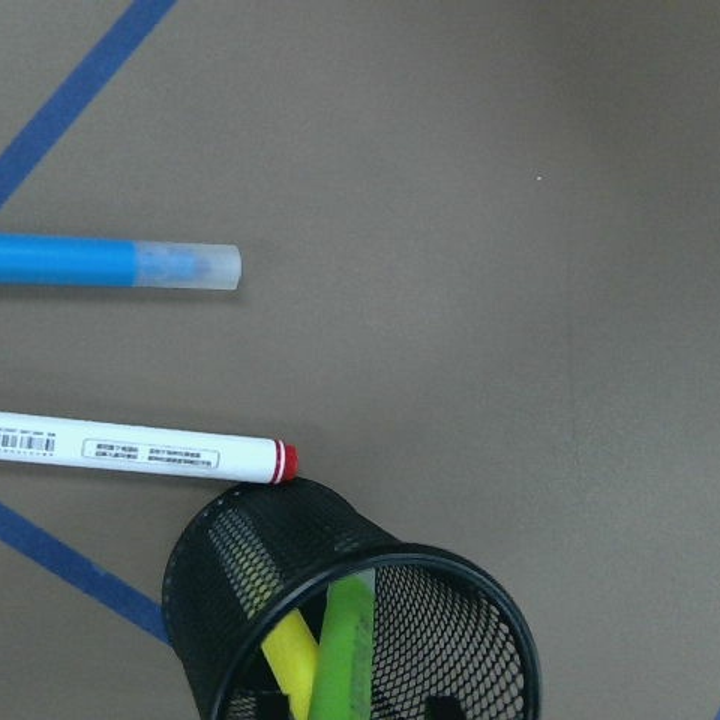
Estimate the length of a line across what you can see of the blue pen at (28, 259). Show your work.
Real size ≈ 1.4 cm
Edge pixels: (28, 283), (30, 236)
Size in the image = √((30 - 28)² + (283 - 236)²) = 47 px
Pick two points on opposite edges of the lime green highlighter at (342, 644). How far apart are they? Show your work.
Real size ≈ 1.3 cm
Edge pixels: (320, 644), (372, 646)
Size in the image = √((372 - 320)² + (646 - 644)²) = 52 px
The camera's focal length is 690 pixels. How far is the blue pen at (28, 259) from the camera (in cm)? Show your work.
Distance from the camera = focal length × real size / size in the image = 690 × 1.4 / 47 = 20.6 cm
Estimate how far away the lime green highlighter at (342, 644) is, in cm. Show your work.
Distance from the camera = focal length × real size / size in the image = 690 × 1.3 / 52 = 17.2 cm
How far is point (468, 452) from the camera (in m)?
0.281
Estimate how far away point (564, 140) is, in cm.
28.8
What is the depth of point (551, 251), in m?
0.289
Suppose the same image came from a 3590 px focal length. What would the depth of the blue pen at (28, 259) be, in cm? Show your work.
Distance from the camera = focal length × real size / size in the image = 3590 × 1.4 / 47 = 106.9 cm
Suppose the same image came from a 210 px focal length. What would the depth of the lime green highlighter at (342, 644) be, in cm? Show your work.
Distance from the camera = focal length × real size / size in the image = 210 × 1.3 / 52 = 5.2 cm
